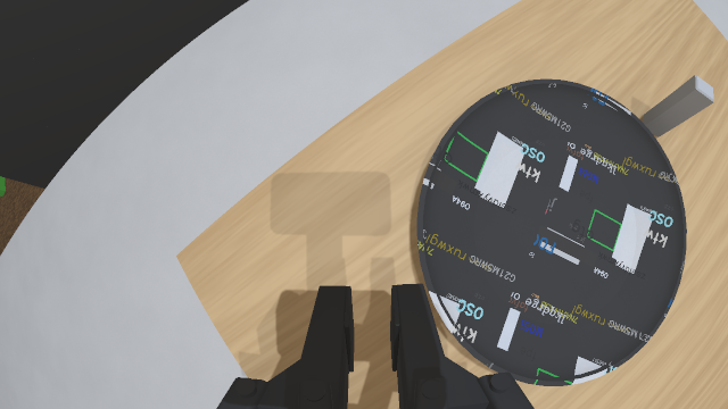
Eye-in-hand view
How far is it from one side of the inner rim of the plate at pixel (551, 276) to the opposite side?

~13 centimetres

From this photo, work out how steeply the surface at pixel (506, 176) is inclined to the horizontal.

~0°

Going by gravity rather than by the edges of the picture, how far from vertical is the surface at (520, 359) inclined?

~58°

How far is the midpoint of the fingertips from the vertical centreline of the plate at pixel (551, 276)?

~9 centimetres

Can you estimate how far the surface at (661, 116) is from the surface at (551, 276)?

~10 centimetres

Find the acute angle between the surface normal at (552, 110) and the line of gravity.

~27°

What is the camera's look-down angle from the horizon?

~77°

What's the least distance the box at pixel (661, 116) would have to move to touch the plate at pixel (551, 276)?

~1 centimetre

